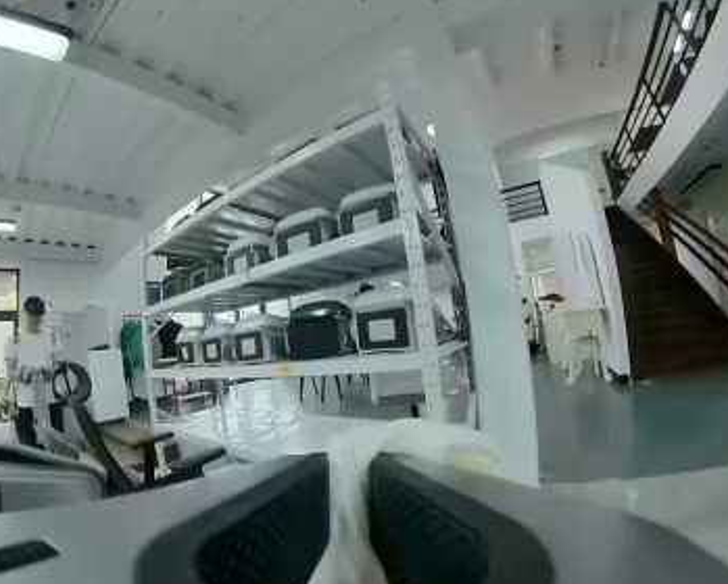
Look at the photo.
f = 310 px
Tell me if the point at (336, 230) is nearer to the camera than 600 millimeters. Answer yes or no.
no
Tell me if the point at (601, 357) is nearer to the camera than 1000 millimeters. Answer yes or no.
no
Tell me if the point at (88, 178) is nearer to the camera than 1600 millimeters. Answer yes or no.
no
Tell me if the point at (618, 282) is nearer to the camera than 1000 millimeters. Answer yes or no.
no
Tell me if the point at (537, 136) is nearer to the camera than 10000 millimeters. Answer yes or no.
yes
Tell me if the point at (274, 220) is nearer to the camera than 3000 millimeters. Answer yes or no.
yes
